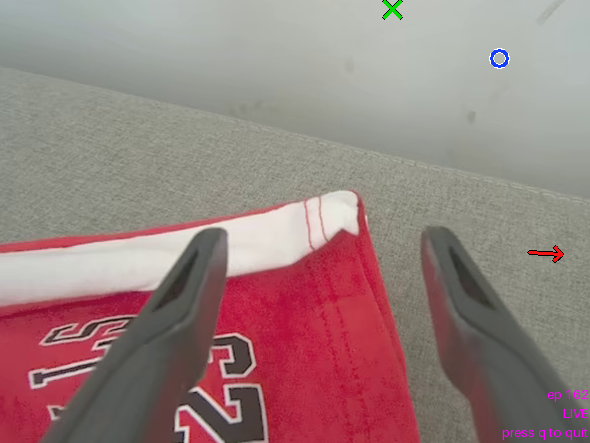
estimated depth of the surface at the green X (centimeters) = 27
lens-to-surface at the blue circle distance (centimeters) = 27
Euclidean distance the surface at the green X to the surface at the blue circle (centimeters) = 7
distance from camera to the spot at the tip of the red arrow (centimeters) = 19
